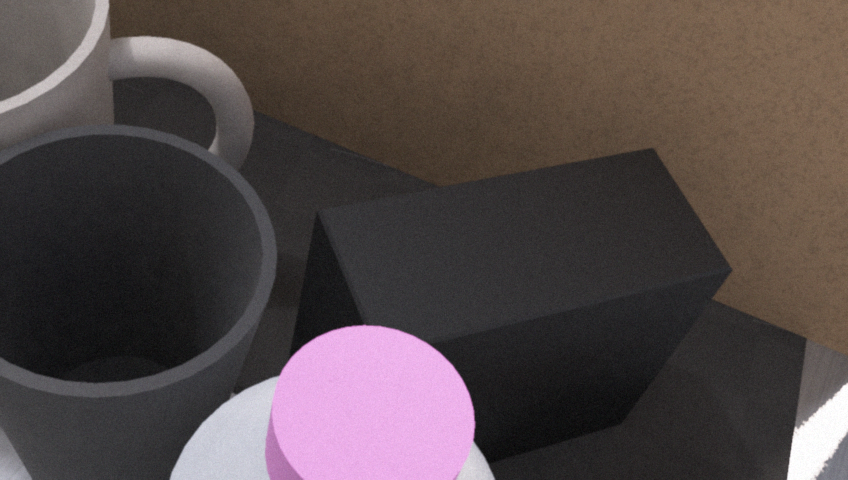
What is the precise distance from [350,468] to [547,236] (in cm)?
11.0

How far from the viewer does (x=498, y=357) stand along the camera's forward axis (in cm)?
24.3

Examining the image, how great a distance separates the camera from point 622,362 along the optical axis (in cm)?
27.5

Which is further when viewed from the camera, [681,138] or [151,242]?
[681,138]

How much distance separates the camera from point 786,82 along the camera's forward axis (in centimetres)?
28.3

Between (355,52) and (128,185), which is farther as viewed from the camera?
(355,52)

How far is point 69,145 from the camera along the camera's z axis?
236 mm

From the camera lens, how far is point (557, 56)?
0.994ft

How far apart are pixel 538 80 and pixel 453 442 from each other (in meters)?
0.176

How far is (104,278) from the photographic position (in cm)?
27.0

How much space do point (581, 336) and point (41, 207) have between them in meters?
0.128

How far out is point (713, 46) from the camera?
0.928ft

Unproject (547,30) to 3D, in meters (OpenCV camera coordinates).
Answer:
(0.035, -0.059, 0.298)

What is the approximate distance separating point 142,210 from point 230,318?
3.3 cm

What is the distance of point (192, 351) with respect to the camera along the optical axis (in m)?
0.281

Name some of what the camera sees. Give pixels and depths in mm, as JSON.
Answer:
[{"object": "box", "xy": [525, 288], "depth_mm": 237}]

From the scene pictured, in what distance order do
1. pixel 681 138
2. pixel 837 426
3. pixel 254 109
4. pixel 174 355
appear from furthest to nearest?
pixel 254 109 > pixel 837 426 > pixel 681 138 > pixel 174 355

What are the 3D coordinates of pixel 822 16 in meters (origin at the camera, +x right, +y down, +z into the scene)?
(0.100, -0.056, 0.266)
